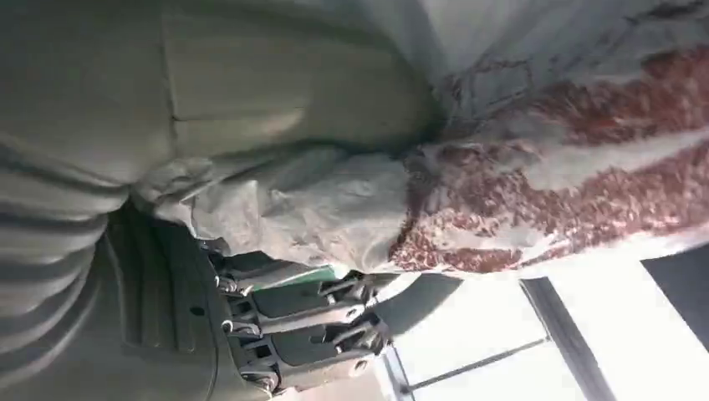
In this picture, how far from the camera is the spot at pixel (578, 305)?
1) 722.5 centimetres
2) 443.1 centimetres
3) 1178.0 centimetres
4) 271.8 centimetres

4

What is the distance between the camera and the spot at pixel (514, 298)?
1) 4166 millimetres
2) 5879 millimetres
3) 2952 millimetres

3

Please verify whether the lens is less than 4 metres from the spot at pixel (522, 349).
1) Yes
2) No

1

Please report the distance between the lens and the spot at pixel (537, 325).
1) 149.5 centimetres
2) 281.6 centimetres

2

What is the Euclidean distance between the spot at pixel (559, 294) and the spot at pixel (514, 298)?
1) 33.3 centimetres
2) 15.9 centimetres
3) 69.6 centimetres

1

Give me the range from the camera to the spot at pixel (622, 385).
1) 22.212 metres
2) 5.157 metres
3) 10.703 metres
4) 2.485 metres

4

